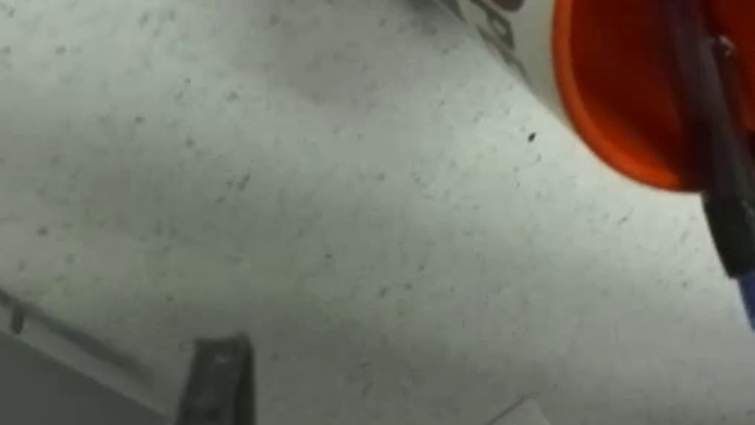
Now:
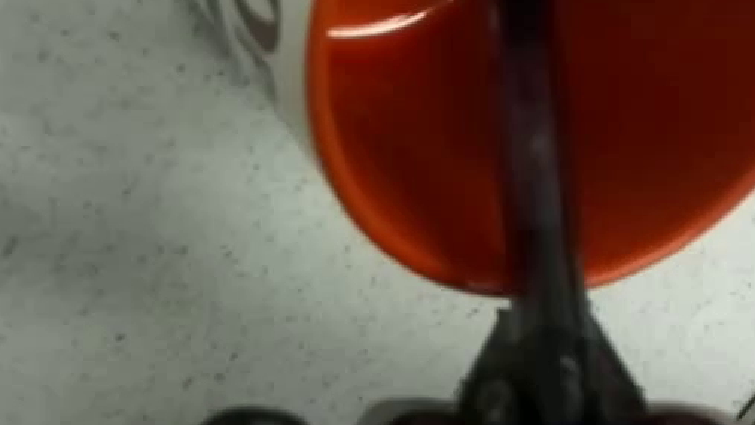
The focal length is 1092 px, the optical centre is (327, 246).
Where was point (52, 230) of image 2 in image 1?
[278, 166]
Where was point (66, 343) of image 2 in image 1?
[287, 261]
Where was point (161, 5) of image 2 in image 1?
out of view
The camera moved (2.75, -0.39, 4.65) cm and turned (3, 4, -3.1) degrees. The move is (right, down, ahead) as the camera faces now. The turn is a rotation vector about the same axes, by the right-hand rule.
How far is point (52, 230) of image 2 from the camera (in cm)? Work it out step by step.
Same point in image 1: (278, 166)
Lens distortion: small
With the camera's turn undone = (278, 166) rotated by (-3, -4, 3.1) degrees = (204, 218)
Parallax in x = 204 − 52 = 152 px
Pixels from centre = 204 − 327 = -123 px
Depth = (focal length × move right − pixels from centre × move ahead) ÷ parallax = (1092 × 2.75 − (-123) × 4.65) ÷ 152 = (3003 − (-571.95)) ÷ 152 = 3574.95 ÷ 152 = 23.5 cm
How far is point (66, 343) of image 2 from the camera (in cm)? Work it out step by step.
Same point in image 1: (287, 261)
Lens distortion: small
With the camera's turn undone = (287, 261) rotated by (-3, -4, 3.1) degrees = (208, 314)
Parallax in x = 208 − 66 = 142 px
Pixels from centre = 208 − 327 = -119 px
Depth = (focal length × move right − pixels from centre × move ahead) ÷ parallax = (1092 × 2.75 − (-119) × 4.65) ÷ 142 = (3003 − (-553.35)) ÷ 142 = 3556.35 ÷ 142 = 25.0 cm
